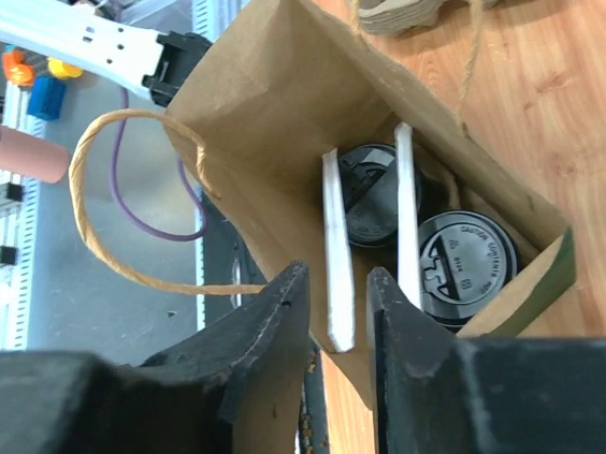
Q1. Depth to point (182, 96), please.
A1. 29.0 centimetres

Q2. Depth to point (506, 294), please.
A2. 17.8 centimetres

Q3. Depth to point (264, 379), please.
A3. 9.1 centimetres

